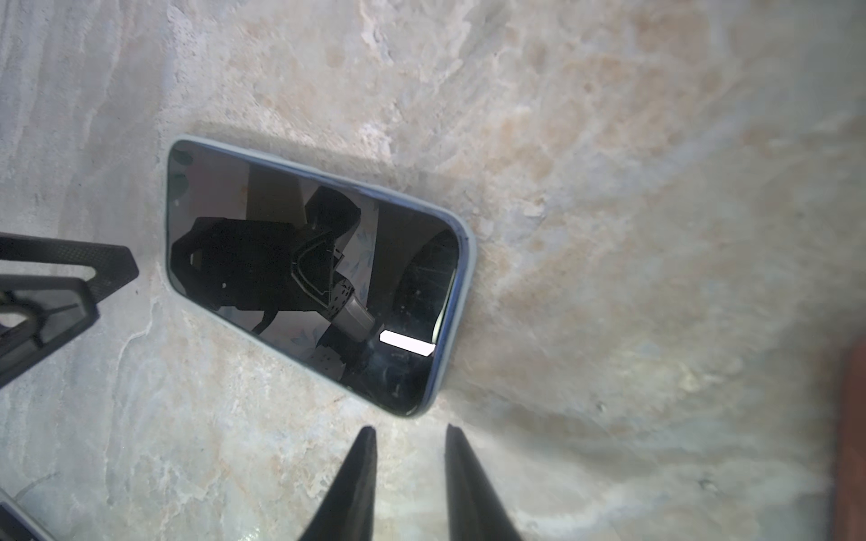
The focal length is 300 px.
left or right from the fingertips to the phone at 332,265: Left.
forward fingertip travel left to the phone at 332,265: 0.041m.
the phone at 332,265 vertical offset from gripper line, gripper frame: 0.038m up.
